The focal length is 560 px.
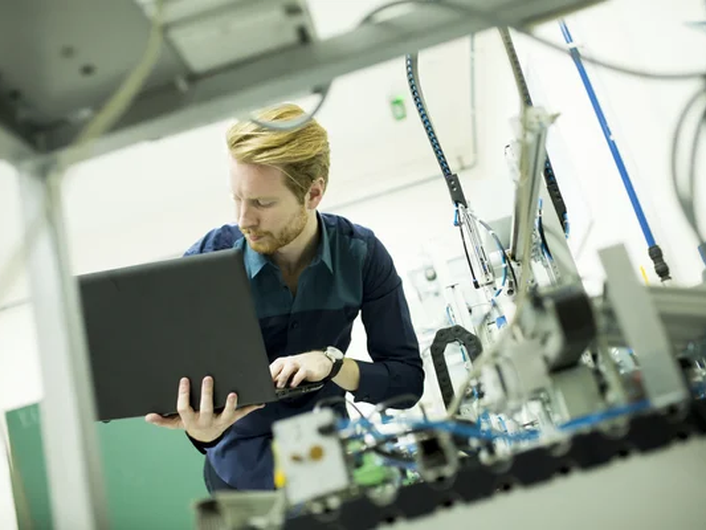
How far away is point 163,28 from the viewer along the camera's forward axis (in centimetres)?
70

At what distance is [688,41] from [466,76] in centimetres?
238

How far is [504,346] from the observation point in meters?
0.69

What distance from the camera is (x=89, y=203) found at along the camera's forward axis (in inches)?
156

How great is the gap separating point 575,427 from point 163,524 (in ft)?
11.4

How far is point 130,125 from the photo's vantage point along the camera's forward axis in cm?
76

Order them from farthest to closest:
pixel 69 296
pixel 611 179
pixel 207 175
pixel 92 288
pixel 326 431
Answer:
pixel 207 175
pixel 611 179
pixel 92 288
pixel 69 296
pixel 326 431

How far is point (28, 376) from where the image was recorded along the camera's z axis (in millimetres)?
4320

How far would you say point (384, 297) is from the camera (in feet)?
5.48

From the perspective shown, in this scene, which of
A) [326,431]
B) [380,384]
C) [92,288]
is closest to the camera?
[326,431]

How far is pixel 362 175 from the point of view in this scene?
4.57 metres

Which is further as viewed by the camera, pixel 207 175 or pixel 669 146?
pixel 207 175

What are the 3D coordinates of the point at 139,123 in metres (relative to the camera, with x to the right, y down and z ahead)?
(-0.28, -0.19, 0.76)

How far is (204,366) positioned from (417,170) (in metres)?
3.88

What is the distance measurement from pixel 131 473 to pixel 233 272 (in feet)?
9.76

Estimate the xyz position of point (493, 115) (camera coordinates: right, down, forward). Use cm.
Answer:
(99, -105, 395)

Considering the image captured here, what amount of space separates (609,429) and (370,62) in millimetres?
538

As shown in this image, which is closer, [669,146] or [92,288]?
[92,288]

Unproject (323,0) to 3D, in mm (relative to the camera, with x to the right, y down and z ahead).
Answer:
(-128, -1163, 2487)

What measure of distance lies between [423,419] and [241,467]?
84 cm

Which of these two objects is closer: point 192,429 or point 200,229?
point 192,429

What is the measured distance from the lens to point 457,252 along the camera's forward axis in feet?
11.7

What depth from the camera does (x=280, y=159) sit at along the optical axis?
1516 millimetres
